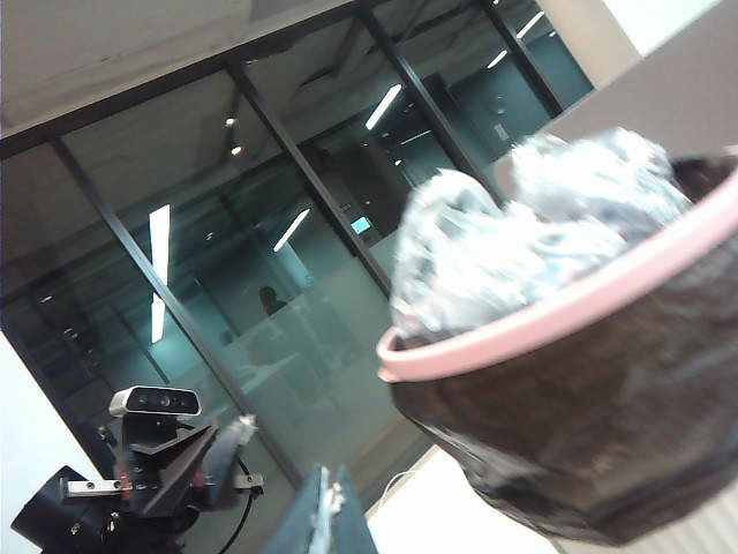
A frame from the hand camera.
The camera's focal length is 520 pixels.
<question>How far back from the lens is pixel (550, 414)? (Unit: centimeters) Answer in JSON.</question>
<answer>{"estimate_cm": 24.4}</answer>
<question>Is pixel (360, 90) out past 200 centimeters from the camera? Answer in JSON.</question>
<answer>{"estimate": true}</answer>
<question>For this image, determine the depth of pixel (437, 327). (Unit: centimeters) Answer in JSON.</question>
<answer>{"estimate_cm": 30.5}</answer>
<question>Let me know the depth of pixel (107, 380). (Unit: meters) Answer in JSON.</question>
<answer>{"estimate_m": 2.832}</answer>
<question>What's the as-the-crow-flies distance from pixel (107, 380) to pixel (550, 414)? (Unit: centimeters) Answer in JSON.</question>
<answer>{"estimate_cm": 304.3}</answer>
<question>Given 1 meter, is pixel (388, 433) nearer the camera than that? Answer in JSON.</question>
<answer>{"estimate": false}</answer>
